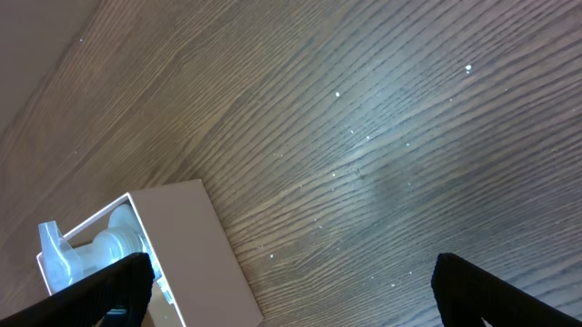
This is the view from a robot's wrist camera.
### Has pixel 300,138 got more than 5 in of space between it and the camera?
Yes

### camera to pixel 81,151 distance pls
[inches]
18.2 in

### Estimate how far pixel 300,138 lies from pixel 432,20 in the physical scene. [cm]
16.3 cm

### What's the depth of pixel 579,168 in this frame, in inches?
8.9 in

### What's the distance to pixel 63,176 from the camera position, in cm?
48.5 cm

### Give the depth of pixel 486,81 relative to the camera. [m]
0.246 m

